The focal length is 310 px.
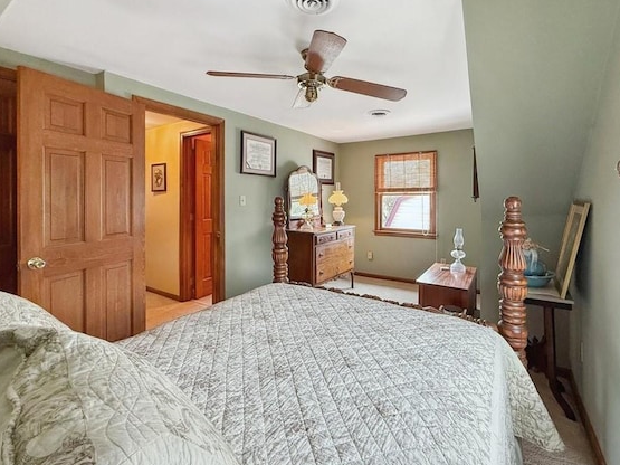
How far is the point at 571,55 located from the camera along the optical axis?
146cm

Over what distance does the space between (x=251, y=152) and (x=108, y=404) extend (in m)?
3.36

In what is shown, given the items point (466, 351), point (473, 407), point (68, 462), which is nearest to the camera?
point (68, 462)

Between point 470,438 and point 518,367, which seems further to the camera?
point 518,367

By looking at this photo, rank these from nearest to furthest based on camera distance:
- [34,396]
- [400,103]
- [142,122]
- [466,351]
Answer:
1. [34,396]
2. [466,351]
3. [142,122]
4. [400,103]

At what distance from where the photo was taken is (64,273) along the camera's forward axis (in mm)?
2106

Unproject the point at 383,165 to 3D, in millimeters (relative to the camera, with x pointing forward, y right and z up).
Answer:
(4872, 1188, 1068)

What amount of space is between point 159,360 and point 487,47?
6.99 ft

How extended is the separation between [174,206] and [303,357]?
349cm

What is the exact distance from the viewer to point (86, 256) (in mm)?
2207

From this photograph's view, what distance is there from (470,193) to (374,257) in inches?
68.7

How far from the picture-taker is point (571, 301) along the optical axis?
1.86m

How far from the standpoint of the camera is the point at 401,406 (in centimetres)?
89

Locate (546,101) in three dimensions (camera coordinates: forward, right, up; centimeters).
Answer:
(171, 138, 76)

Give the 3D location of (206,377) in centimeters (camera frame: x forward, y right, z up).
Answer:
(106, -34, -48)

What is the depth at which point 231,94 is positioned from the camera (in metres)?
2.88

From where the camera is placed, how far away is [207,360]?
1170mm

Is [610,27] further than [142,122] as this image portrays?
No

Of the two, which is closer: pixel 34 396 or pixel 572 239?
pixel 34 396

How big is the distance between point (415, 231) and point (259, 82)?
3.19 meters

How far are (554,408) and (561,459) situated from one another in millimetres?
477

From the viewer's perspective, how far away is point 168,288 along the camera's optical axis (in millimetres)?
4243

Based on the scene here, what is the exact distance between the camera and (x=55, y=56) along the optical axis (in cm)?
215
